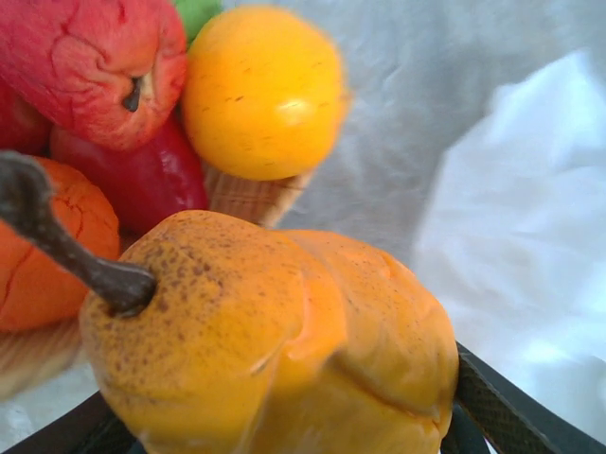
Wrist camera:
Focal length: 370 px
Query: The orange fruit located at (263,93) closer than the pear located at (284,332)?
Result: nope
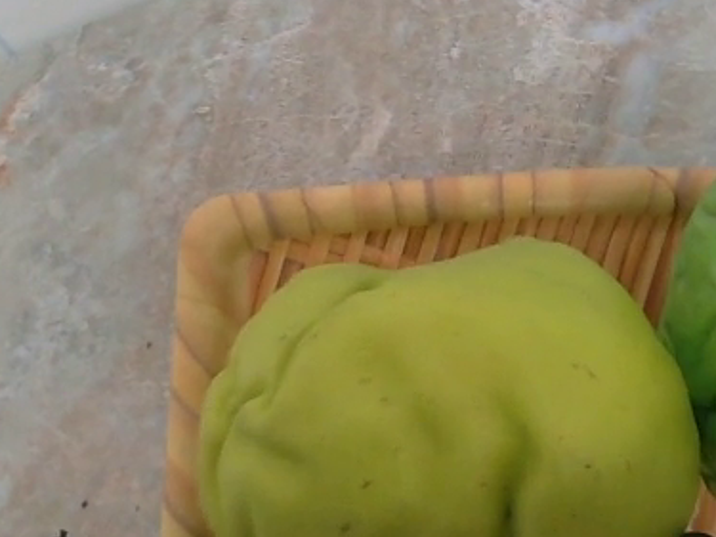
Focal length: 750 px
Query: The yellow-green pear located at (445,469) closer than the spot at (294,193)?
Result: yep
